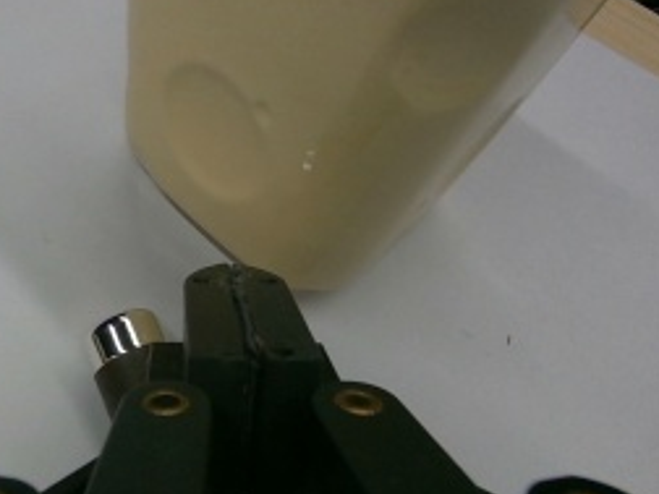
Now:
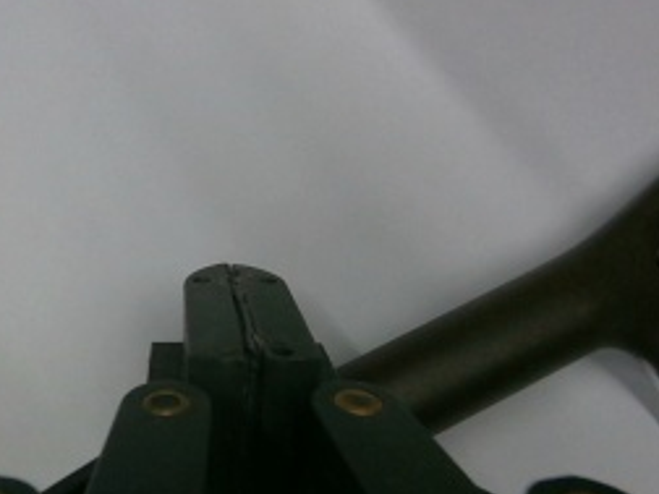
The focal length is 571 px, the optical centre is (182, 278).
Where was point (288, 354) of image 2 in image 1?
on the gripper
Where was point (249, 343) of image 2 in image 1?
on the gripper
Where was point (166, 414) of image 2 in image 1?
on the gripper
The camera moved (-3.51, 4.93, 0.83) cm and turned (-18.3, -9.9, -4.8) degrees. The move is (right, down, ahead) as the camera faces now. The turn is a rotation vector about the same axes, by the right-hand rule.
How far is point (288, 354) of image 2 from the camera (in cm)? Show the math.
In image 1: it moves with the camera, so can't triangulate
Depth: about 7.6 cm
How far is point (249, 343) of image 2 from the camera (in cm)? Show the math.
In image 1: it moves with the camera, so can't triangulate
Depth: about 7.8 cm
